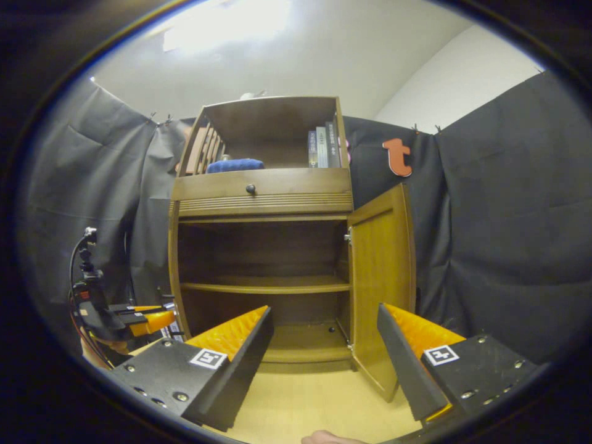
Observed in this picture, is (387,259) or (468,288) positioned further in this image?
(468,288)

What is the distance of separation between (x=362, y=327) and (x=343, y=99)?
8.701 feet

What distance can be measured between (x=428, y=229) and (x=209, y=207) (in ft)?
3.497

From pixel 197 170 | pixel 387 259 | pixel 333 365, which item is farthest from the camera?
pixel 197 170

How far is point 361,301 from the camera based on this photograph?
434 mm

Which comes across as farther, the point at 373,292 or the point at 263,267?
the point at 263,267

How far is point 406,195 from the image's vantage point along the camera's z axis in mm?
253

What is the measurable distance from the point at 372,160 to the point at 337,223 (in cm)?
63.7

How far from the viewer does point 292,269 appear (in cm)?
86.1

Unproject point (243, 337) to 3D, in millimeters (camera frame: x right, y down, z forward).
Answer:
(-36, 82, 103)

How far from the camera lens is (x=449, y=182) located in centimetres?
93.3

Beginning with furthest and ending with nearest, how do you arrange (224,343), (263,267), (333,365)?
(263,267)
(333,365)
(224,343)

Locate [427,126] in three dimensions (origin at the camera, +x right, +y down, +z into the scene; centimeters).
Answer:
(106.9, -93.9, 121.7)

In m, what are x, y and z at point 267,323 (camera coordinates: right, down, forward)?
(-0.025, 0.091, 0.139)

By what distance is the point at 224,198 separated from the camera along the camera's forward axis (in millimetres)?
539

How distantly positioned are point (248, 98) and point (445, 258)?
4.597 feet

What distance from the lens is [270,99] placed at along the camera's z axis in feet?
2.283

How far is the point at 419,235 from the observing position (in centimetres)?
92.4

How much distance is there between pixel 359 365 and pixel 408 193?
1.743 ft

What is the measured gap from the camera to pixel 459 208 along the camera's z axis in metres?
0.857

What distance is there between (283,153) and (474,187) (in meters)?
1.087

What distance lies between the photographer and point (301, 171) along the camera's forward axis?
1.850 ft

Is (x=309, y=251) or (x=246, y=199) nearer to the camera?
(x=246, y=199)
